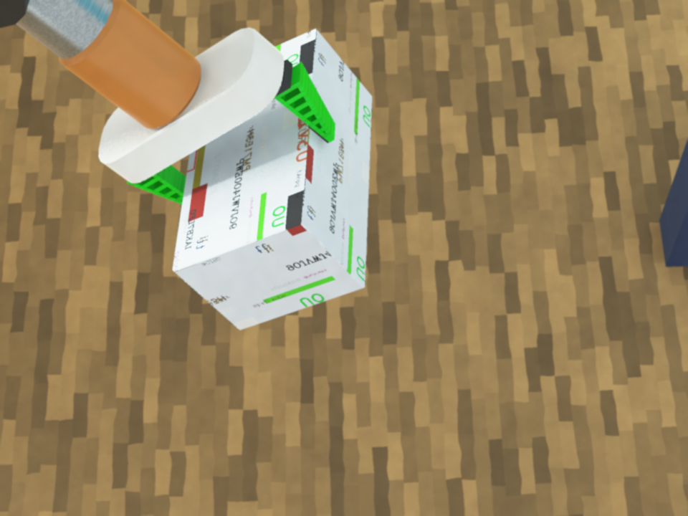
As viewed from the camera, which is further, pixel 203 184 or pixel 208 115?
pixel 203 184

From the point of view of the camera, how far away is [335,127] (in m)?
0.856

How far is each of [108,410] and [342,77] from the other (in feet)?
4.078

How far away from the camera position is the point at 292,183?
0.802m

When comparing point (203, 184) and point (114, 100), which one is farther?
point (203, 184)

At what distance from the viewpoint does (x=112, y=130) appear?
2.776 ft

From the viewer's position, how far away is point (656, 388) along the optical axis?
2021 mm

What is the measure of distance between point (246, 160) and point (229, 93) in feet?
0.224

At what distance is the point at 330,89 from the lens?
86.6cm

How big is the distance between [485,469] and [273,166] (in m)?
1.232

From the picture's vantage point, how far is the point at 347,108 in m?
0.881

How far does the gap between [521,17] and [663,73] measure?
0.248 meters

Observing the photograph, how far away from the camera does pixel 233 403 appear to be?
2035 mm

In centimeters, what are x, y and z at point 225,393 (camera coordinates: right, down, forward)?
(-17.2, 19.6, 204.2)

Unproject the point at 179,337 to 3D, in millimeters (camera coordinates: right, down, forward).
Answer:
(-243, 117, 2084)

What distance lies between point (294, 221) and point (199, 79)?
99mm

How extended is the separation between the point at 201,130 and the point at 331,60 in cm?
11.9

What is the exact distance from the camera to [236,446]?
2.005m

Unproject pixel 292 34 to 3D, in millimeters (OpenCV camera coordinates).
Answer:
(-84, -368, 2318)

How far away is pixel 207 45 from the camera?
2314 millimetres
